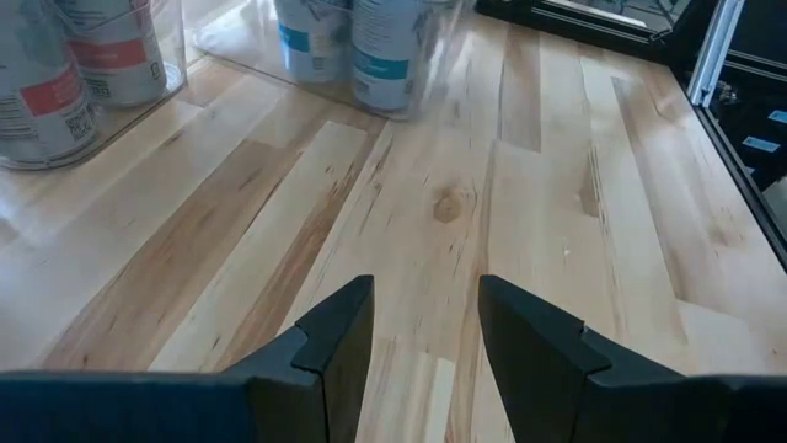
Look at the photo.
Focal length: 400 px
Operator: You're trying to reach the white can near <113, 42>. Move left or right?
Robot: left
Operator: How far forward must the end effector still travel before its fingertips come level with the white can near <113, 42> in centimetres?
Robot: 18.0
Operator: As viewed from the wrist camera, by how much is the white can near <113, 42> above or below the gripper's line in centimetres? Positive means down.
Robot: -7.9
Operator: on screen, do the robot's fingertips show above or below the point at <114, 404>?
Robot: above
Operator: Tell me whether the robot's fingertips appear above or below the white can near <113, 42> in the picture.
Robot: below
